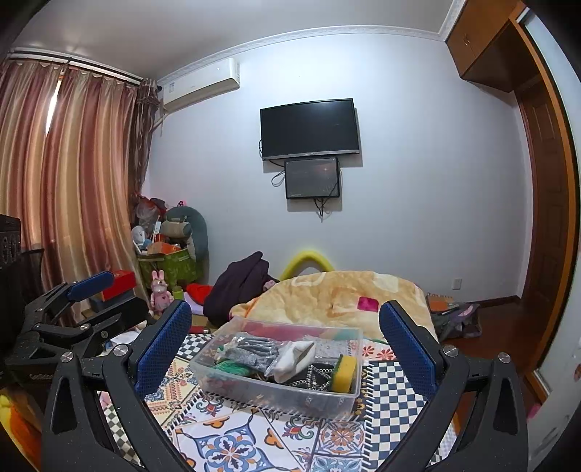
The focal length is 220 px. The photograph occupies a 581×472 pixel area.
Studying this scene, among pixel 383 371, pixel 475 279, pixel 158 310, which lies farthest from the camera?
pixel 475 279

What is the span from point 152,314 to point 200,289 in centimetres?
33.6

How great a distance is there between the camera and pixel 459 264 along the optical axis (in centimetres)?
138.9

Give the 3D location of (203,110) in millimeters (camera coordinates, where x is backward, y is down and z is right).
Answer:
(-1754, -1224, -751)

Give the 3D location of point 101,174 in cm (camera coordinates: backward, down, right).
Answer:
(-136.5, -56.5, -153.4)

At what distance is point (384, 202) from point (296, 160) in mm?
699

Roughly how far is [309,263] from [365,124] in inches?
45.22

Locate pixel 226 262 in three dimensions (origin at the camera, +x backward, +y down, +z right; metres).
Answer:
(-1.935, 0.186, -0.501)

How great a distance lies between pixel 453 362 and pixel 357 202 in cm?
160.3

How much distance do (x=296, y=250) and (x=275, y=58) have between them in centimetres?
170.3

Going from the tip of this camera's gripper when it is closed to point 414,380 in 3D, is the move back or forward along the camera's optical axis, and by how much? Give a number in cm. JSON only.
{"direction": "back", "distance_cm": 5.9}

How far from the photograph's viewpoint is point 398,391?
0.878ft

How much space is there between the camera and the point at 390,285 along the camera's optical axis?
33.66 inches

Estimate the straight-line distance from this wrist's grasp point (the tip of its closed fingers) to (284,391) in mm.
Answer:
199

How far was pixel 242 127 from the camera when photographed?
1687 millimetres

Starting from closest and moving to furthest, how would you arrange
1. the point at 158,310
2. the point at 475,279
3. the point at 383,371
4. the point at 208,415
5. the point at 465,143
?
the point at 208,415 < the point at 383,371 < the point at 158,310 < the point at 465,143 < the point at 475,279

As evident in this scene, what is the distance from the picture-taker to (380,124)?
4.572ft

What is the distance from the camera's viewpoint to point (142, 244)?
1.664 m

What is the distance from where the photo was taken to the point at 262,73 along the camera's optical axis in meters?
1.549

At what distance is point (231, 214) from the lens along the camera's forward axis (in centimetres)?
184.6

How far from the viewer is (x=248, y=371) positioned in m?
0.299

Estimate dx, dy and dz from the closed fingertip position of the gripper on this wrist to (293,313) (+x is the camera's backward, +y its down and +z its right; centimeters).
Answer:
(-71.5, 24.6, 3.7)

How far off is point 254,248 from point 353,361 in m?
1.586

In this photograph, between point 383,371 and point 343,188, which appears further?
point 343,188

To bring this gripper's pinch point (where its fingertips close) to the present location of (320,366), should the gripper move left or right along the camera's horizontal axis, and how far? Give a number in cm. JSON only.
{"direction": "right", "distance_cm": 6.2}

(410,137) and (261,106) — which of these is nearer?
(410,137)

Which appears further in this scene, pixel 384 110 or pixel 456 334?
pixel 384 110
